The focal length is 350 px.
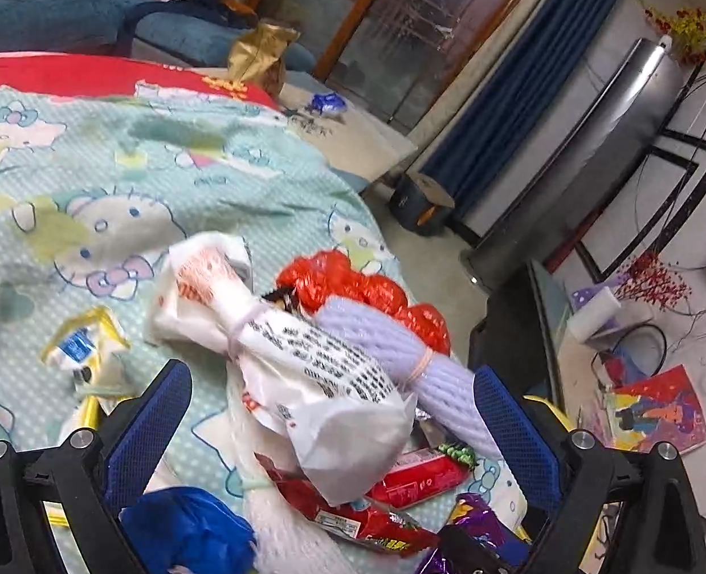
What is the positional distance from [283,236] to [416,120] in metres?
2.243

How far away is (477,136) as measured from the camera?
5.878ft

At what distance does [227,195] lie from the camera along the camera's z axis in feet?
0.846

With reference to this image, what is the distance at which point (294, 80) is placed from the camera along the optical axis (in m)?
1.334

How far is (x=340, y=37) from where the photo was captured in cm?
194.8

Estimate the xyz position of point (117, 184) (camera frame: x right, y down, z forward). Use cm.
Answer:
(-17.6, -7.5, 21.0)

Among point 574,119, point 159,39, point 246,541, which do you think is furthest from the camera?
point 574,119

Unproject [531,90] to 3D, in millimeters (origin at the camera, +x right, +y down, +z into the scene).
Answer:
(1028, -1080, 1555)

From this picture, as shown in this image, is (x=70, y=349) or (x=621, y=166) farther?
(x=621, y=166)

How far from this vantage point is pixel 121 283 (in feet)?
0.616

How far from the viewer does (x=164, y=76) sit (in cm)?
40.7

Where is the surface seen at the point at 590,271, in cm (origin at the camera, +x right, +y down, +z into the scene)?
(121.5, -6.3, 148.6)

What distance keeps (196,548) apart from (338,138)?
112.0cm

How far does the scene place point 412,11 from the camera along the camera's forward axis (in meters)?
1.810

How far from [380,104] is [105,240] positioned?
2.423 meters

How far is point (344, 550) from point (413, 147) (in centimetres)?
164.1

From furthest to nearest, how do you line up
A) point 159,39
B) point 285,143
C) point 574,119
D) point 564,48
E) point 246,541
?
point 574,119
point 564,48
point 159,39
point 285,143
point 246,541

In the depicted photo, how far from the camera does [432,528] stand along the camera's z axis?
0.604 feet

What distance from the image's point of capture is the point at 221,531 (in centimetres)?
10.0

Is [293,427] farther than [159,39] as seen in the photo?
No

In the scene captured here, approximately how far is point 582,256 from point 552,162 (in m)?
0.534

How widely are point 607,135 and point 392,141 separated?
1.137m

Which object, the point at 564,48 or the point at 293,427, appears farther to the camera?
the point at 564,48
